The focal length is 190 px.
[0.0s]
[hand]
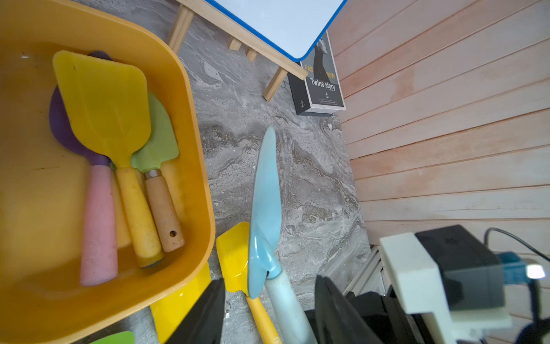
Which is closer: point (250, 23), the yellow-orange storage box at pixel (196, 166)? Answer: yellow-orange storage box at pixel (196, 166)
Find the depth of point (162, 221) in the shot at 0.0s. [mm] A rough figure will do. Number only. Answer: 207
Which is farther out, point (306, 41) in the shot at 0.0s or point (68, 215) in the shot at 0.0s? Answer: point (306, 41) in the shot at 0.0s
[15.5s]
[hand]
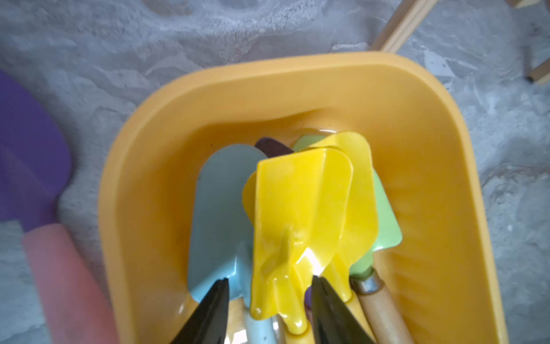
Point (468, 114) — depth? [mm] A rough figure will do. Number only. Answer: 178
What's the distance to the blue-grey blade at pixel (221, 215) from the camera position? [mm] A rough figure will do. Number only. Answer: 99
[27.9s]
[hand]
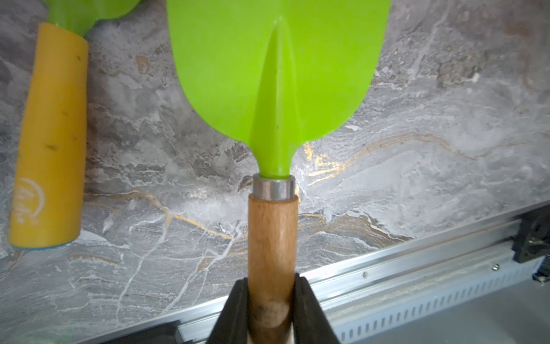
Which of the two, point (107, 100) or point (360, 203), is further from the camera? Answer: point (360, 203)
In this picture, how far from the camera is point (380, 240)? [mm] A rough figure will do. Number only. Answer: 195
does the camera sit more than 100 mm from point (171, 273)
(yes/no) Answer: yes
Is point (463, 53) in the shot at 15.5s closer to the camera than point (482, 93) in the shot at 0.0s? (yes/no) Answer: yes
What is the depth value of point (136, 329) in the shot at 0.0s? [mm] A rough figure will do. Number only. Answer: 204
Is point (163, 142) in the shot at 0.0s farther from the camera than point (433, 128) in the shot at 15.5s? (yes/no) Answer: yes
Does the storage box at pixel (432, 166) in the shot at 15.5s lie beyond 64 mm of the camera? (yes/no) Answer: yes
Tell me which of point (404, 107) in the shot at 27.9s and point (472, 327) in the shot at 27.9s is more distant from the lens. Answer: point (472, 327) in the shot at 27.9s
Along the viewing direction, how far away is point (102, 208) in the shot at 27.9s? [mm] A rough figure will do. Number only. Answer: 131
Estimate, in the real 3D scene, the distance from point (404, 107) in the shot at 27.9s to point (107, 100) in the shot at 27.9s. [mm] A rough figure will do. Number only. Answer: 204
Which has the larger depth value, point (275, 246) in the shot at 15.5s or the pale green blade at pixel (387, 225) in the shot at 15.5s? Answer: pale green blade at pixel (387, 225) in the shot at 15.5s
